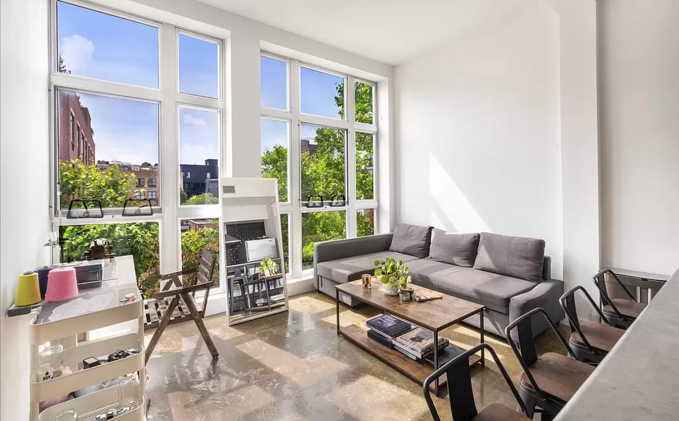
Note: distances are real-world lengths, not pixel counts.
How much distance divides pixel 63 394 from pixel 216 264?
2.55 meters

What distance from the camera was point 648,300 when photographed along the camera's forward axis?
2.97 metres

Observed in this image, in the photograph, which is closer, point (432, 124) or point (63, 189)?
point (63, 189)

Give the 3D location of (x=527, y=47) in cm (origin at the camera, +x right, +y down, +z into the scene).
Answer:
(225, -195, 379)

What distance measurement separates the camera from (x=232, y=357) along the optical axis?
9.25 feet

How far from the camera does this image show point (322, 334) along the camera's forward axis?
10.7 ft

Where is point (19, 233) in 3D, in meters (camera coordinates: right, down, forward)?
(-1.87, 0.14, 1.85)

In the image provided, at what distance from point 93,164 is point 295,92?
8.83ft

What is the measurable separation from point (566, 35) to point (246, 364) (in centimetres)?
454

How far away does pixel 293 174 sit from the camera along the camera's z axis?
4.67m

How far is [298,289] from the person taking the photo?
4559 millimetres

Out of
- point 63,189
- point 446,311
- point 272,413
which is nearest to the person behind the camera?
point 272,413

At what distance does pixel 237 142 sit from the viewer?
155 inches

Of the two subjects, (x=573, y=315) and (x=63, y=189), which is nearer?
(x=573, y=315)

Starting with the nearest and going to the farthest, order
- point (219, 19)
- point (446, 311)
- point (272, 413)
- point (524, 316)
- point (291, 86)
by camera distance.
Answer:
point (524, 316) < point (272, 413) < point (446, 311) < point (219, 19) < point (291, 86)

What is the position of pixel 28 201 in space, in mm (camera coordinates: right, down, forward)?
(-2100, -61, 2133)

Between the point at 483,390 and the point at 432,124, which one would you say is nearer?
the point at 483,390

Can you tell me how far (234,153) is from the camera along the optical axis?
3.91 m

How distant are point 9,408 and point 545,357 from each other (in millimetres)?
2700

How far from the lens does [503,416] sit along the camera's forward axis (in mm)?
1272

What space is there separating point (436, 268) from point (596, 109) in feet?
7.71

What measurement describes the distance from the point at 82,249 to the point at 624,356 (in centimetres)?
402

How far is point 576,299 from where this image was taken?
3.40 m
